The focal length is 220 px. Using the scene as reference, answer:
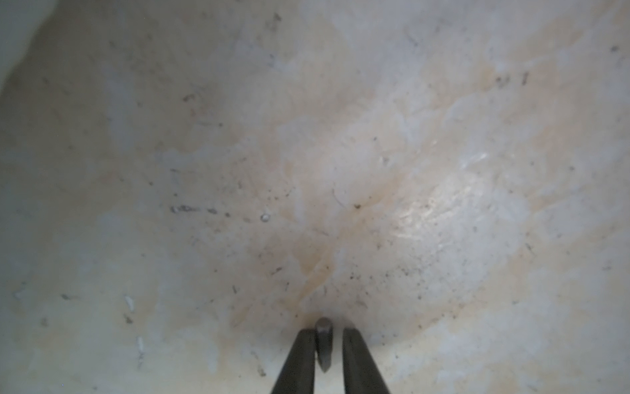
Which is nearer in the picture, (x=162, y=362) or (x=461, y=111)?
(x=461, y=111)

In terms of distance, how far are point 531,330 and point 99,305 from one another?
17.0 centimetres

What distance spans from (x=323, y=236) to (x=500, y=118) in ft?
0.199

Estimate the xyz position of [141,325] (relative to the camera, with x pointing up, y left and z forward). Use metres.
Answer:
(-0.049, 0.071, 0.091)

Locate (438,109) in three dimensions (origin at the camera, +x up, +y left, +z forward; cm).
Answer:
(2.3, -3.5, 6.3)

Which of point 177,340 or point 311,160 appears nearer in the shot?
point 311,160

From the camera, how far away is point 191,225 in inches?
3.04

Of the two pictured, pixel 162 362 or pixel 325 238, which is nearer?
pixel 325 238

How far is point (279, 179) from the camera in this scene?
71mm

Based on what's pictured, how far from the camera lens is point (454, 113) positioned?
6.3 cm

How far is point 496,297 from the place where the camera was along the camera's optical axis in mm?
79

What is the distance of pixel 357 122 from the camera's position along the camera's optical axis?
0.065 meters

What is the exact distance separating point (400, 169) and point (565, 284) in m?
0.073

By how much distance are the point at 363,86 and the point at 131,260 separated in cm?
9.7

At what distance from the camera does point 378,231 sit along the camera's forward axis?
0.243ft

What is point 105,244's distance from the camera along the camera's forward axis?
3.20 inches

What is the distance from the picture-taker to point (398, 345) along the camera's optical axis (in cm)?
8.7

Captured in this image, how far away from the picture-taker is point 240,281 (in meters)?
0.082

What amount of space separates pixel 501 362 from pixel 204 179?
13.2 centimetres

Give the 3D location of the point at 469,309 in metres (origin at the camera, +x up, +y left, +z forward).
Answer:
(-0.039, -0.057, 0.081)

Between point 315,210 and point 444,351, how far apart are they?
3.00 inches
